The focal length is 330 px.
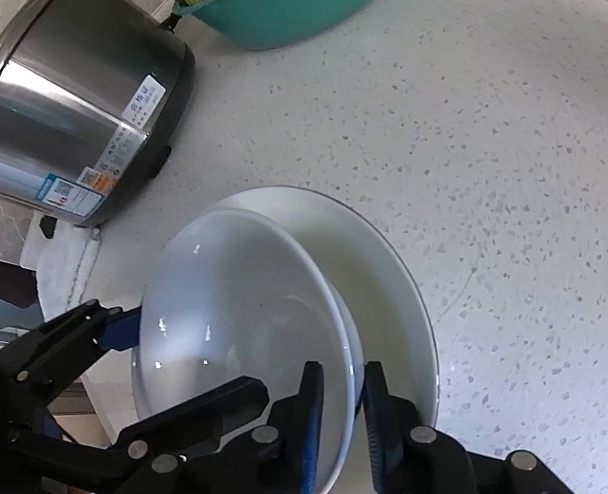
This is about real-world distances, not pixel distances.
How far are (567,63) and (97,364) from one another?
1.470 ft

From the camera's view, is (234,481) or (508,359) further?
(508,359)

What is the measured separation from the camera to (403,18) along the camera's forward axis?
0.194 m

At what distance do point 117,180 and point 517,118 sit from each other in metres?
0.308

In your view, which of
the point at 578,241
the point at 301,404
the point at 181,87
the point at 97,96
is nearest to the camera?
the point at 301,404

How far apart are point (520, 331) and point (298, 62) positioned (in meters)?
0.237

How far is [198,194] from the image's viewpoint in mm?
238

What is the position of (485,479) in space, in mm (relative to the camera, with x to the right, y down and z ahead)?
(43, 55, 56)

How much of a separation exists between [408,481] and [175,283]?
142 millimetres

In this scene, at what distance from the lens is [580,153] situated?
0.116 meters

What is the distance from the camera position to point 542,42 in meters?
0.138

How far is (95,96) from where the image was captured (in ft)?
0.700

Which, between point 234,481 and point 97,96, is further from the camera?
point 97,96

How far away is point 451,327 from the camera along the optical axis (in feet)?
0.425

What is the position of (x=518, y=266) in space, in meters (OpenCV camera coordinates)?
(0.092, 0.006, 0.121)

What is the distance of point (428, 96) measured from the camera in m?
0.166

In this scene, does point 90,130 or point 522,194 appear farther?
point 90,130

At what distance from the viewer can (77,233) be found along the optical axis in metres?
0.332

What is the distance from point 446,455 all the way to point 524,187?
0.409 ft

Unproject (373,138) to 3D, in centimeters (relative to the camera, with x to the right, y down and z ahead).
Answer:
(3.7, -6.1, 17.6)

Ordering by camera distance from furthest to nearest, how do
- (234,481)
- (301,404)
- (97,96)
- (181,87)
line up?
(181,87) > (97,96) > (301,404) > (234,481)

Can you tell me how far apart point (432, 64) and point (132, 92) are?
0.767ft

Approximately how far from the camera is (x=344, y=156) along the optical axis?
181 millimetres
